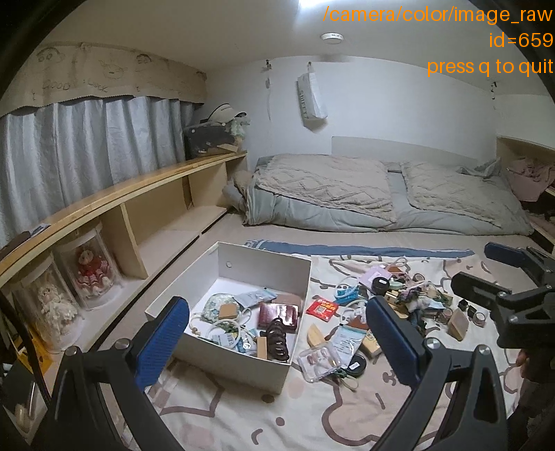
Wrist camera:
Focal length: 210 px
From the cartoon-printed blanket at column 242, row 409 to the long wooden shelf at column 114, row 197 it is 54.9 cm.
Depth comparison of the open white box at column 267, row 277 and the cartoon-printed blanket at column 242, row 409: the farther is the open white box.
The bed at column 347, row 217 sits 92.4 cm from the camera.
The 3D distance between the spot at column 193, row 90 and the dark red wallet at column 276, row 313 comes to 136.1 cm.
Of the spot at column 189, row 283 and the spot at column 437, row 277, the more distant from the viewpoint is the spot at column 437, row 277.
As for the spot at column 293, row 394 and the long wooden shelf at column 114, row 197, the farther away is the long wooden shelf at column 114, row 197.
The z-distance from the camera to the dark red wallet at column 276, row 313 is 45.8 cm.
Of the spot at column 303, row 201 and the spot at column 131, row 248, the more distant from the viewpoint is the spot at column 303, row 201.
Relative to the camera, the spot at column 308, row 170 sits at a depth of 102.7 cm.
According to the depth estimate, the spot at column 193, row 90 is 104.5 cm from the camera.
